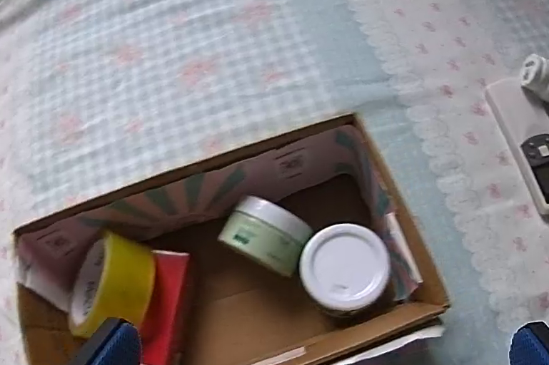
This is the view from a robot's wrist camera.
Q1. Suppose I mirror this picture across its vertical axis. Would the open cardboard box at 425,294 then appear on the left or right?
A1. Left

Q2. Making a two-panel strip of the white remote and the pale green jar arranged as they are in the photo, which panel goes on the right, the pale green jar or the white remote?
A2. The white remote

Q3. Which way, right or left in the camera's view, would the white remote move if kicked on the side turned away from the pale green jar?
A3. Left

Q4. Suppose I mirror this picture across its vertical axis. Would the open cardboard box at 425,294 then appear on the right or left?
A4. Left

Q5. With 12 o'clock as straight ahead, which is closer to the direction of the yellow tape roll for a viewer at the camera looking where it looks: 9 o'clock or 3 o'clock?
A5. 9 o'clock

